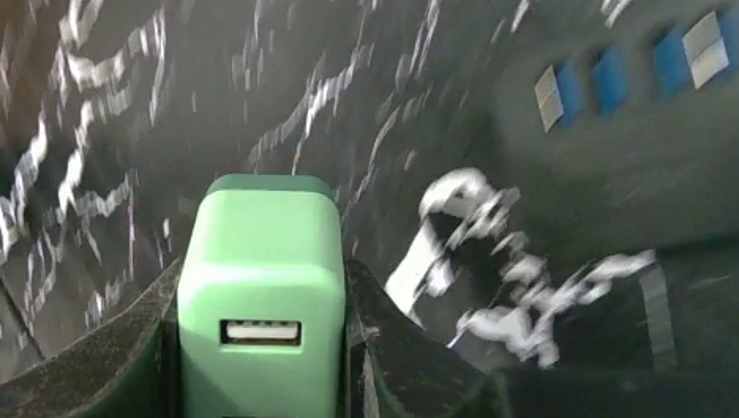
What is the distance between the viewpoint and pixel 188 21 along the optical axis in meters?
0.259

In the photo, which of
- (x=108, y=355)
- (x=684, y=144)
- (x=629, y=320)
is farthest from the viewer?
(x=629, y=320)

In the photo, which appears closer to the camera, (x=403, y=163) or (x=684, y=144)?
(x=684, y=144)

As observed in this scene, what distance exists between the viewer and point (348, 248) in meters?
0.221

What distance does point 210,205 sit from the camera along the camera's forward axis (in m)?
0.121

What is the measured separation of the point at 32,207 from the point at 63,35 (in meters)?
0.088

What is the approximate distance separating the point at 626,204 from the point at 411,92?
0.265ft

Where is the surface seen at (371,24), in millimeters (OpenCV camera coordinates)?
(0, -57, 212)

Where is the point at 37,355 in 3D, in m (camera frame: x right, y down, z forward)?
(-0.169, 0.075, 0.335)

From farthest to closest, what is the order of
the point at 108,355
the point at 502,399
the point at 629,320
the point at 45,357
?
the point at 45,357 > the point at 629,320 > the point at 108,355 > the point at 502,399

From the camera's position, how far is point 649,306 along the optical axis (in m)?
0.172

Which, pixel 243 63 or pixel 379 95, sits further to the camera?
pixel 243 63

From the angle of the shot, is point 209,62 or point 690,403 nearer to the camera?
point 690,403

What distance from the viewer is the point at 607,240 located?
14.7cm

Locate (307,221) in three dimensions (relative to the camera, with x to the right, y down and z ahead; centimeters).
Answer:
(-1.1, 0.2, 11.5)

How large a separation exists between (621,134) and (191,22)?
0.576 ft

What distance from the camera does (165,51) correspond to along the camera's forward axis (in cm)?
26.8

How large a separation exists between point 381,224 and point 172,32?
4.83 inches

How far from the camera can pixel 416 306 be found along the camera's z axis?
0.208 m

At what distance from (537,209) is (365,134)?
0.059 metres

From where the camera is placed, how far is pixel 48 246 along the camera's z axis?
0.323 meters

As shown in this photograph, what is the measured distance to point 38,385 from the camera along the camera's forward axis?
0.247ft
